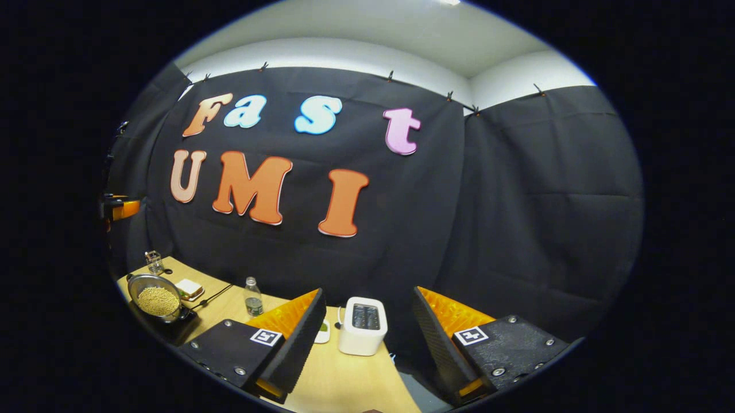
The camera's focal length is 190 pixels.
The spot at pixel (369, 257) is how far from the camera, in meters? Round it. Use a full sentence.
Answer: In camera coordinates, the spot at pixel (369, 257) has a depth of 0.75 meters.
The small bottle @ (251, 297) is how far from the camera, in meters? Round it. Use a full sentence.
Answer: In camera coordinates, the small bottle @ (251, 297) has a depth of 0.40 meters.
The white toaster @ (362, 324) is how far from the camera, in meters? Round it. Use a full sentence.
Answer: In camera coordinates, the white toaster @ (362, 324) has a depth of 0.38 meters.
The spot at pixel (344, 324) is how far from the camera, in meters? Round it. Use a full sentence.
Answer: In camera coordinates, the spot at pixel (344, 324) has a depth of 0.37 meters.
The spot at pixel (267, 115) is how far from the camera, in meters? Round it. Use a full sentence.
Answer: In camera coordinates, the spot at pixel (267, 115) has a depth of 0.64 meters.
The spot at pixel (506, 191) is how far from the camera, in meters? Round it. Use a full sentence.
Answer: In camera coordinates, the spot at pixel (506, 191) has a depth of 0.60 meters.
